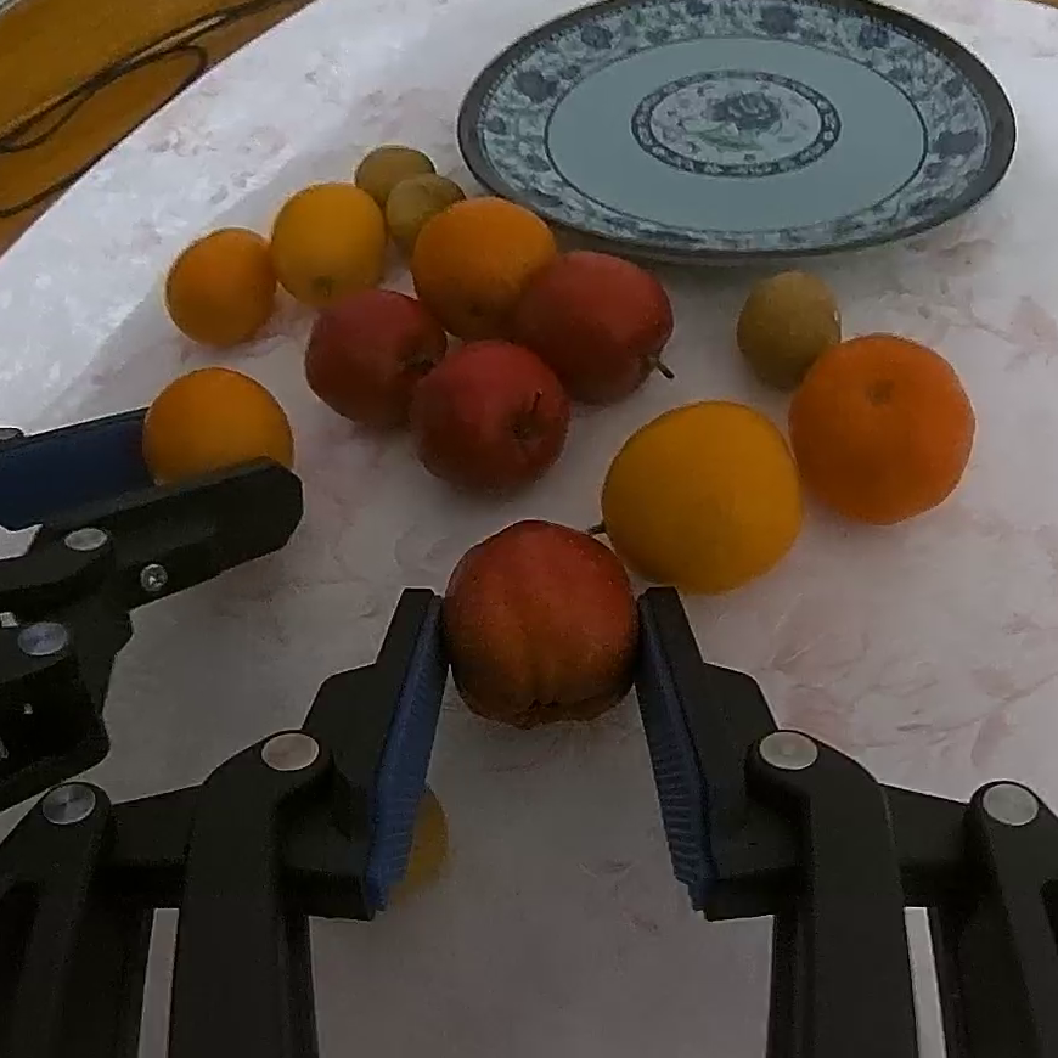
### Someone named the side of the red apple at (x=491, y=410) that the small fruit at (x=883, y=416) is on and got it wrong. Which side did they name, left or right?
Left.

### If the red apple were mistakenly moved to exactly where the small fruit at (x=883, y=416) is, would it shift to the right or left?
Right.

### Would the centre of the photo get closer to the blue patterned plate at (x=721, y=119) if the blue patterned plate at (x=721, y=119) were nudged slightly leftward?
Yes.

